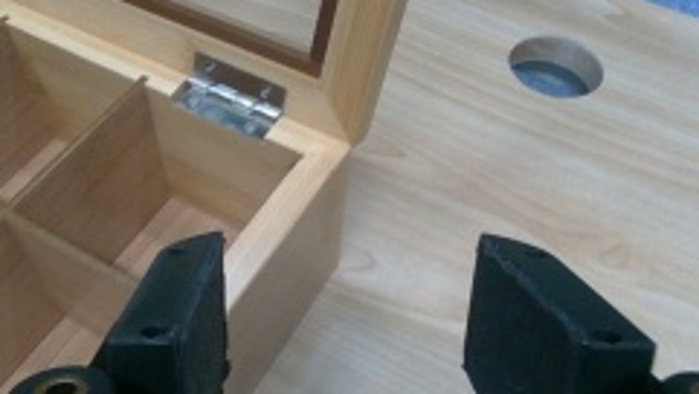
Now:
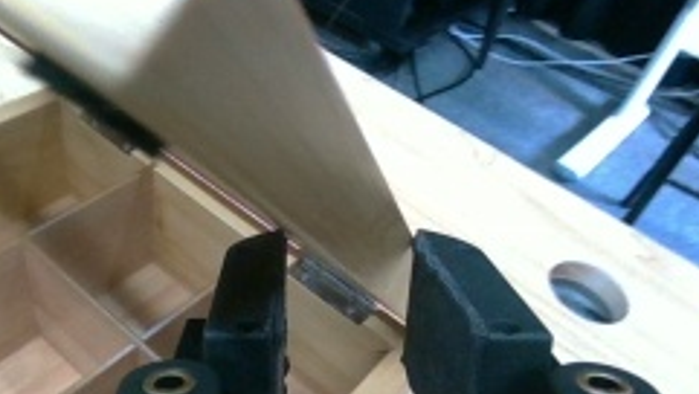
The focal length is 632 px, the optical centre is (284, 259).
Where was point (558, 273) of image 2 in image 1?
[521, 56]
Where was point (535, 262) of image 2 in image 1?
[490, 46]
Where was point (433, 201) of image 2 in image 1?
hidden
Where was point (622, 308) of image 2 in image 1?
[595, 77]
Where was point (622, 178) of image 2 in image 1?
out of view
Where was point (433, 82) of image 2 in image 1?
out of view
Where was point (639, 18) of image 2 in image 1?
out of view
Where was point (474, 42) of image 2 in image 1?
out of view
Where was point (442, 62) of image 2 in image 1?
out of view
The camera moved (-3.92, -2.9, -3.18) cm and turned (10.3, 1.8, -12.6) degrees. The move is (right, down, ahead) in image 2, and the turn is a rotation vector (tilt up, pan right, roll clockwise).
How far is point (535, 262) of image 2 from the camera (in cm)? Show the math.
Match in image 1: (490, 46)
Lens distortion: small
Without the rotation = (490, 46) rotated by (-10.3, -1.8, 12.6) degrees = (489, 212)
Shift in y = 212 − 262 = -50 px
Pixels from centre = 212 − 259 = -47 px
Depth = (focal length × move down − pixels from centre × move ahead) ÷ shift = (632 × (-2.9) − (-47) × (-3.18)) ÷ (-50) = (-1832.8 − 149.46) ÷ (-50) = -1982.26 ÷ (-50) = 39.6 cm
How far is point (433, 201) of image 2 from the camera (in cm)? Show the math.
Match in image 1: hidden, so can't triangulate
Estimated depth ≈ 42.2 cm
